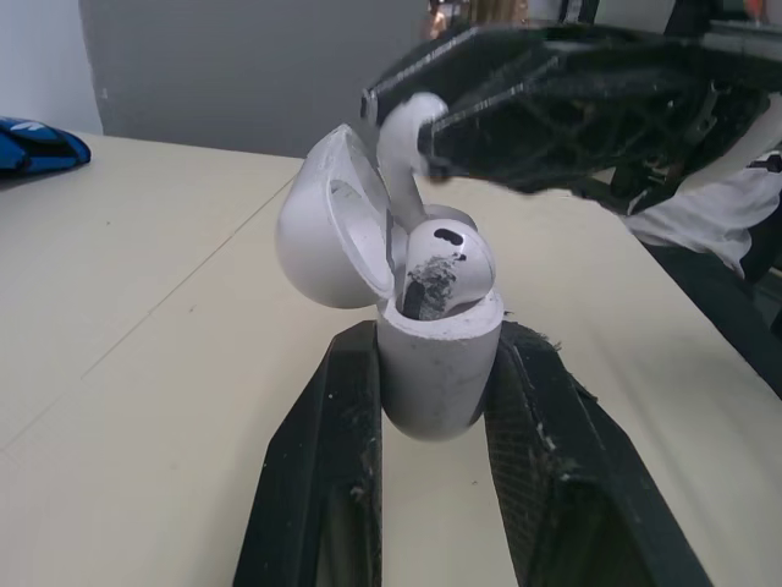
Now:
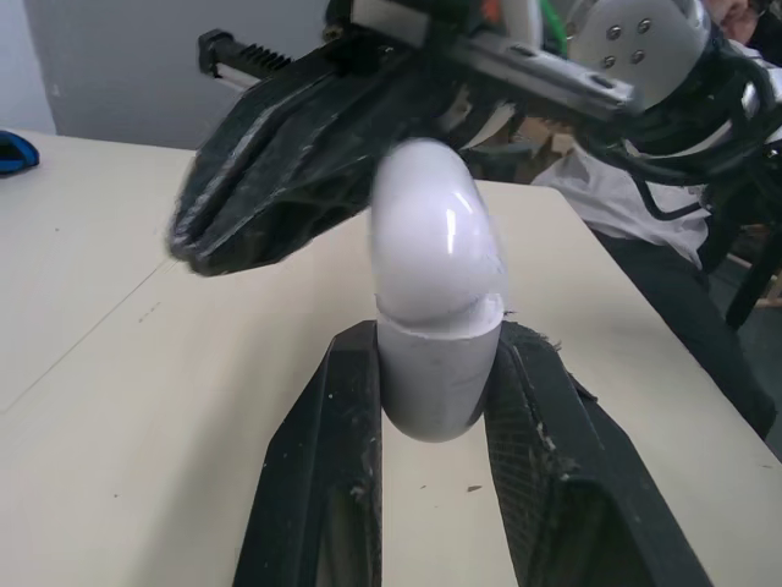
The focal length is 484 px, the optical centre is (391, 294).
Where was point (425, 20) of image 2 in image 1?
moved
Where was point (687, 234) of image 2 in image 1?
[730, 244]
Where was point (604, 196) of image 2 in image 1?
hidden
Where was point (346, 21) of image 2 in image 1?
moved
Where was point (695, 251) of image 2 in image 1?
[738, 261]
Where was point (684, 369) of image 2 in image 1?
[741, 378]
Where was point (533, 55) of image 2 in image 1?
moved
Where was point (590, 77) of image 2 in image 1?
moved
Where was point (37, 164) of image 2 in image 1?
[88, 161]
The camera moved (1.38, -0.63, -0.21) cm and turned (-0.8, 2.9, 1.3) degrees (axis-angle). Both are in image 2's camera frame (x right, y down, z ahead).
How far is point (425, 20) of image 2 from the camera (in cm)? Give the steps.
Match in image 1: it moved, so can't triangulate
Estimated depth ≈ 10.3 cm
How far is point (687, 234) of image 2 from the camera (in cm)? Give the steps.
Match in image 1: (730, 244)
Lens distortion: small
Without the rotation = (730, 244) rotated by (0.8, -2.9, -1.3) degrees = (694, 232)
Shift in x = 694 - 687 = 7 px, too small to triangulate
Estimated depth ≈ 94.0 cm
